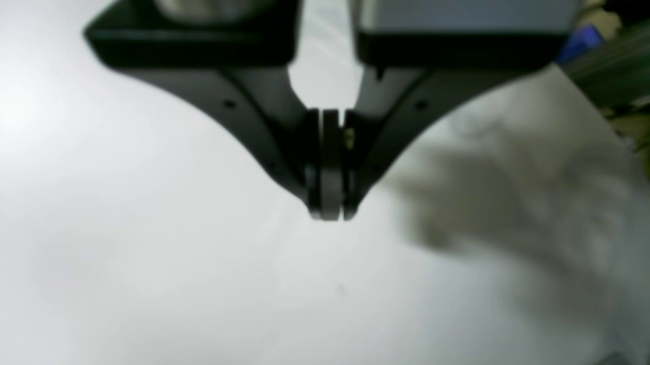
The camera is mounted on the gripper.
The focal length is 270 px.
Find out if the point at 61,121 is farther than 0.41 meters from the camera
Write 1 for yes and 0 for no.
0
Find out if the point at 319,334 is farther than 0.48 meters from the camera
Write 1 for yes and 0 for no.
0
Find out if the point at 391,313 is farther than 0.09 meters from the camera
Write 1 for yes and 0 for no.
1
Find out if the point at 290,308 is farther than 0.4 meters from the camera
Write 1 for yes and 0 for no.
0
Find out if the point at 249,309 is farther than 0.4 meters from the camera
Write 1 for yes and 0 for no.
0
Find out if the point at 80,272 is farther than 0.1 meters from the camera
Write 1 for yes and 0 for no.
1
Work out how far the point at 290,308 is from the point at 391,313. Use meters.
0.078
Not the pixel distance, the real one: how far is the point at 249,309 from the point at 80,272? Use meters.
0.107
